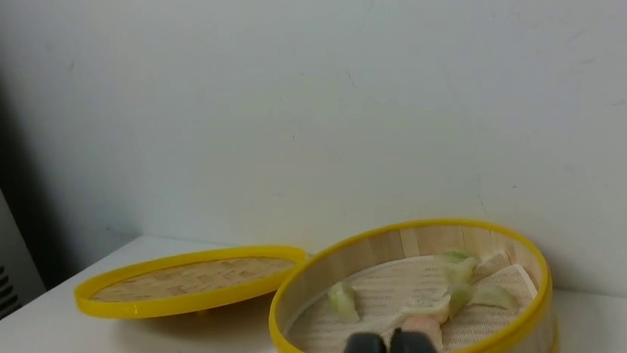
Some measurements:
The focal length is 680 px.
Straight-line distance, the surface at (55,200) to the surface at (93,39): 37.3 cm.
The estimated depth of the surface at (619,223) from the camera is 61.9 cm.
The Euclidean distance from the surface at (495,226) to the surface at (63,91) measures 69.0 cm.
The camera is separated from the surface at (495,226) by 69.0 cm.
By my estimate, the surface at (372,234) is 75.1 cm from the camera.
